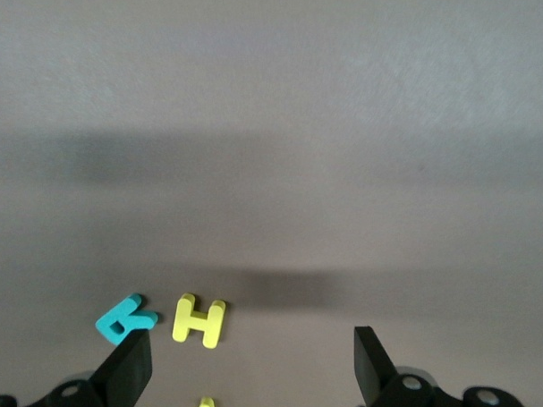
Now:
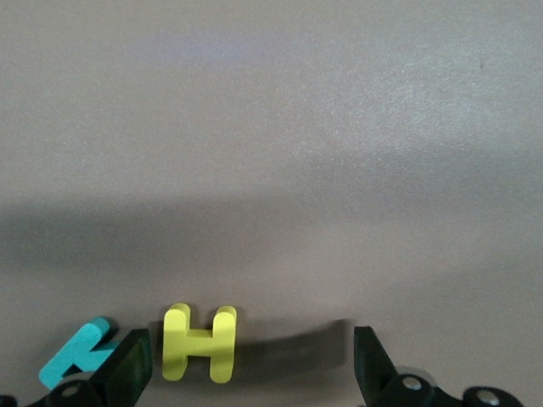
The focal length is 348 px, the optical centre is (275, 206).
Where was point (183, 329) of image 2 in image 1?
[189, 311]
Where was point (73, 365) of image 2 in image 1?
[117, 322]
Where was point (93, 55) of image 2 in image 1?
[148, 125]
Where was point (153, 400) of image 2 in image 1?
[164, 350]
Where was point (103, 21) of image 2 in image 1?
[157, 102]
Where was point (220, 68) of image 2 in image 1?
[234, 145]
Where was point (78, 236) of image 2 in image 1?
[127, 241]
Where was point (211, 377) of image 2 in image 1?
[203, 344]
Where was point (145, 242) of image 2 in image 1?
[170, 252]
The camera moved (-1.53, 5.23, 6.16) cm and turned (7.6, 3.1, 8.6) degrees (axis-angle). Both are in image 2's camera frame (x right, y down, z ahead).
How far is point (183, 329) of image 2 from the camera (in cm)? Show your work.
Same point in image 1: (189, 311)
Lens distortion: small
Corrected for the turn = (189, 311) rotated by (-7.6, -3.1, -8.6) degrees = (185, 380)
Disparity in y = 380 - 329 = 51 px
Pixels from centre = 380 - 206 = 174 px
Depth = (focal length * move down - pixels from centre * move ahead) / disparity = (348 * 5.23 - 174 * 6.16) / 51 = (1820.04 - 1071.84) / 51 = 748.2 / 51 = 14.7 cm
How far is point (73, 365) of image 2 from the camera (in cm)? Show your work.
Same point in image 1: (117, 322)
Lens distortion: small
Corrected for the turn = (117, 322) rotated by (-7.6, -3.1, -8.6) degrees = (108, 406)
Disparity in y = 406 - 365 = 41 px
Pixels from centre = 406 - 206 = 200 px
Depth = (focal length * move down - pixels from centre * move ahead) / disparity = (348 * 5.23 - 200 * 6.16) / 41 = (1820.04 - 1232) / 41 = 588.04 / 41 = 14.3 cm
